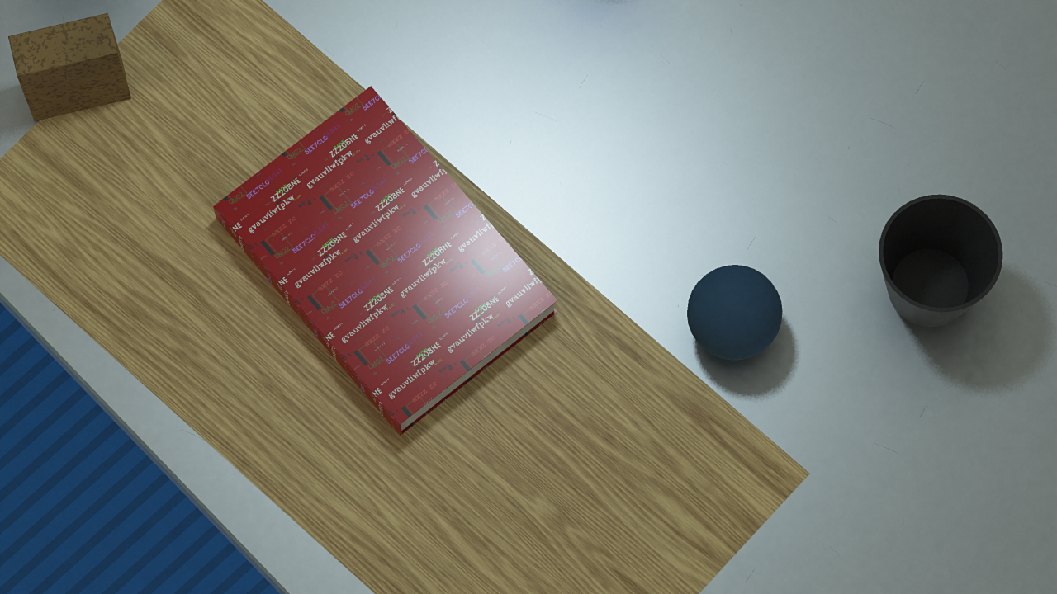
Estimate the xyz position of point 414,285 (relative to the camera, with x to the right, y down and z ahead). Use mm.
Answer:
(-80, -8, 2532)

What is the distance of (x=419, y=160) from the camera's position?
2560 mm

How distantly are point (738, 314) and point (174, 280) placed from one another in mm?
405

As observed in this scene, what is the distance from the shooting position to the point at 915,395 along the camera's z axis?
2.534 metres

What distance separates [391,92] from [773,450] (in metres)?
0.381

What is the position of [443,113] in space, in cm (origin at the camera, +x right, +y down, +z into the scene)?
(-6.1, -13.3, 260.0)

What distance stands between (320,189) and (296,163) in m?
0.026

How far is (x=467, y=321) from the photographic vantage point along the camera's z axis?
8.279ft

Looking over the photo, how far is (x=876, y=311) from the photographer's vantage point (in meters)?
2.553

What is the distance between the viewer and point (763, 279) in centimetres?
250.4

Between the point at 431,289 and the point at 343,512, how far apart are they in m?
0.168

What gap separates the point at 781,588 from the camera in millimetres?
2491

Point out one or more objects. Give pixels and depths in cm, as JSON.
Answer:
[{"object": "cup", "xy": [939, 258], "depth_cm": 256.0}, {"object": "book", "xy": [386, 260], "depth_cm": 253.7}]

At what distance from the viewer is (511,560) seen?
8.196 ft

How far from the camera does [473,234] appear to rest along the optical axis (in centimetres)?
254.3
